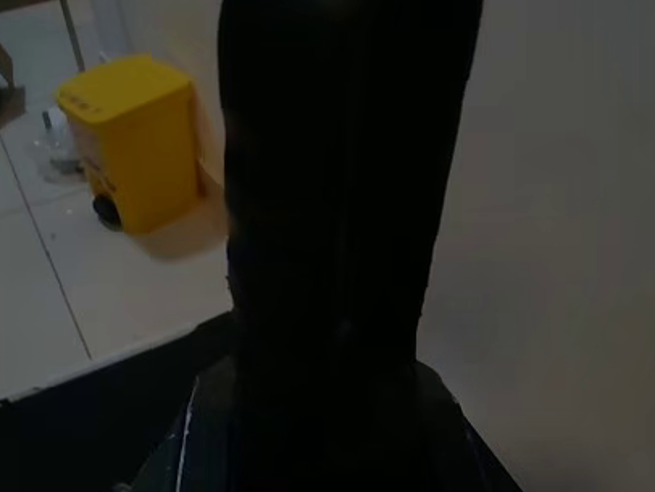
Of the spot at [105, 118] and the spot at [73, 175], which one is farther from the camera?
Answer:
spot at [73, 175]
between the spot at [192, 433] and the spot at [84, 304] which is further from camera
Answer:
spot at [84, 304]
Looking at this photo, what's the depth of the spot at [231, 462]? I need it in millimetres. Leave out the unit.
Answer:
71
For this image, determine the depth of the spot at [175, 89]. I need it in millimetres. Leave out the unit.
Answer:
1107
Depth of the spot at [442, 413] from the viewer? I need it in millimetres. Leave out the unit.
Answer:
80
